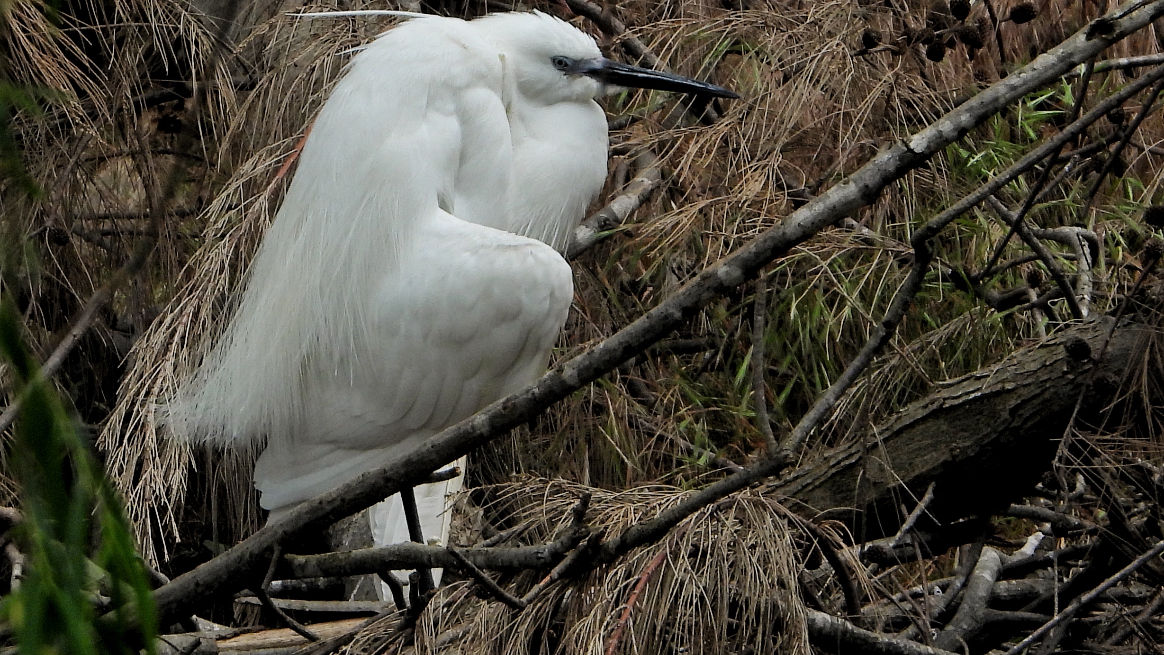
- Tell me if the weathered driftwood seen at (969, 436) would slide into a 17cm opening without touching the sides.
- yes
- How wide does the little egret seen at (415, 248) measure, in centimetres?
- 21cm
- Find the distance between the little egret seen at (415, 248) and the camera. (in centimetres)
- 160cm
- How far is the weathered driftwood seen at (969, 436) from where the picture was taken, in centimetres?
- 132cm
